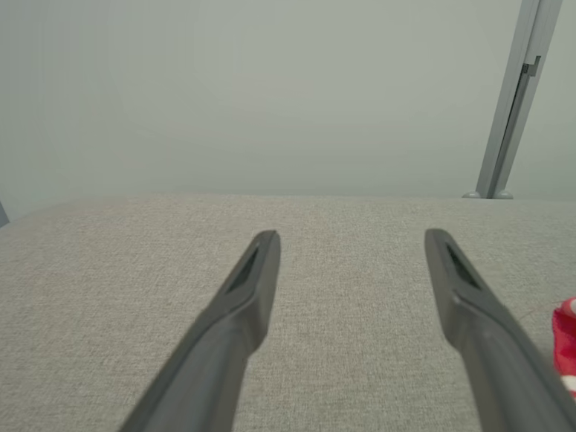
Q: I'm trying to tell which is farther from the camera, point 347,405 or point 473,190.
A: Point 473,190.
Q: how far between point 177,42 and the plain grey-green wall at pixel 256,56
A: Approx. 126 mm.
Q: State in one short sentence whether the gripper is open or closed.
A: The gripper is open.
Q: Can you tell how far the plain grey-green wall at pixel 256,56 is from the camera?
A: Approx. 615 mm.
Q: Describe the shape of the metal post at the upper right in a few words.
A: long, straight and narrow
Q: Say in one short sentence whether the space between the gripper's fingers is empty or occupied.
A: The space between the fingers is empty.
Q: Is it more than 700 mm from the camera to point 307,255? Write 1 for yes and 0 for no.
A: 0
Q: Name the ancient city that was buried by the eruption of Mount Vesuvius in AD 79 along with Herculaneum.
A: Pompeii
